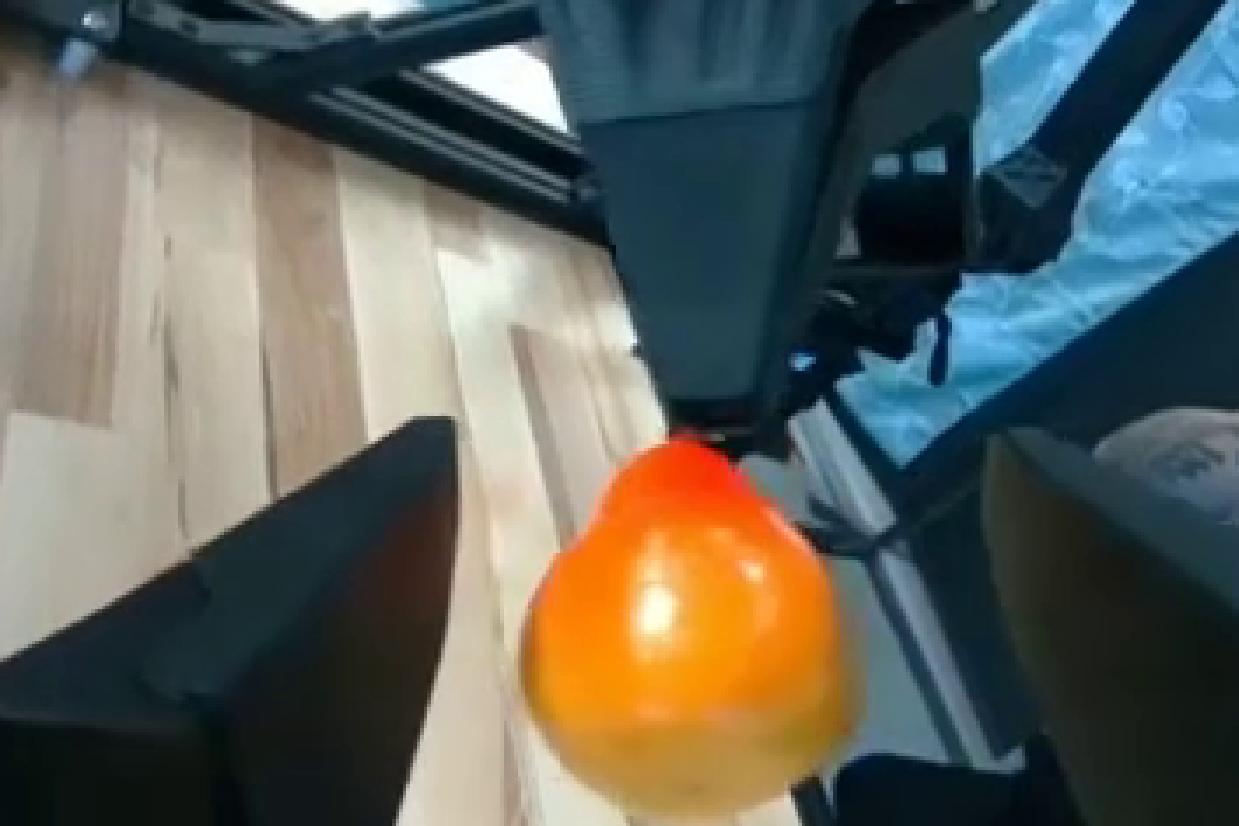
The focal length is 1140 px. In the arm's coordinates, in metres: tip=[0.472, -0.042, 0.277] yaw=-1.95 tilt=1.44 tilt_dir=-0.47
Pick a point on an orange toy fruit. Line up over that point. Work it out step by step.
Orange toy fruit: pixel (687, 656)
Spot straight below the gripper: (708, 516)
Gap right in the picture ≈ 0.002 m
Gap up in the picture ≈ -0.012 m
Picture right, in the arm's axes = (cos(yaw), sin(yaw)) = (cos(-1.95), sin(-1.95)) = (-0.370, -0.929)
Picture up, in the arm's axes = (-sin(yaw), cos(yaw)) = (0.929, -0.370)
Move = gap right × picture right + gap up × picture up = 0.002 × (-0.370, -0.929) + (-0.012) × (0.929, -0.370) = (-0.012, 0.003) m
Goal = tip + move = (0.472, -0.042) + (-0.012, 0.003) = (0.460, -0.039) m
Distance to move = √((-0.012)² + 0.003²) = 0.012 m
Lined up already (within 0.02 m)? 0.012 < 0.02, so yes
